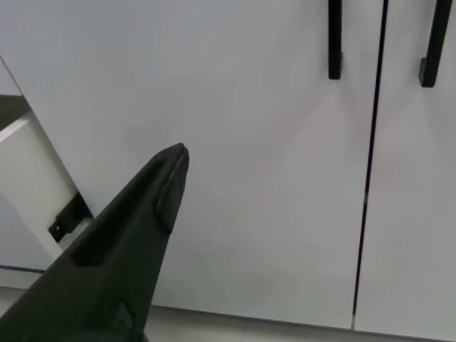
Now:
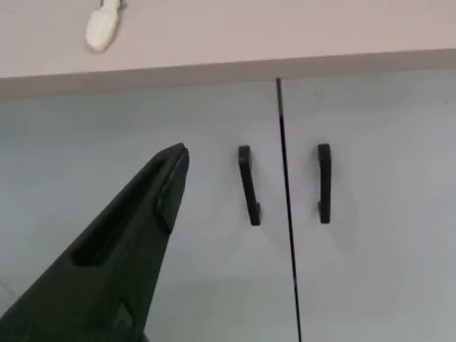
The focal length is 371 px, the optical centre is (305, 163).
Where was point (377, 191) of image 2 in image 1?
out of view
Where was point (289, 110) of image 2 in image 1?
out of view
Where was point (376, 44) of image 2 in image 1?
out of view
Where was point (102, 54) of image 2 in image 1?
out of view
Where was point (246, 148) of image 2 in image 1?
out of view
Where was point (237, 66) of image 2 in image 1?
out of view
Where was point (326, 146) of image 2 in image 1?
out of view
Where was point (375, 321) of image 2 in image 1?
[454, 272]
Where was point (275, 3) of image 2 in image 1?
out of view
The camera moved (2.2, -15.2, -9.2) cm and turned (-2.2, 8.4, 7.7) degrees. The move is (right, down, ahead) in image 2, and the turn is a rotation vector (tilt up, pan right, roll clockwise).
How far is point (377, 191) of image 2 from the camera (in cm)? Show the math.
Match in image 1: out of view, so can't triangulate
Depth ≈ 38.9 cm
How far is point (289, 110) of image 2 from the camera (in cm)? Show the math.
Match in image 1: out of view, so can't triangulate
Depth ≈ 31.8 cm
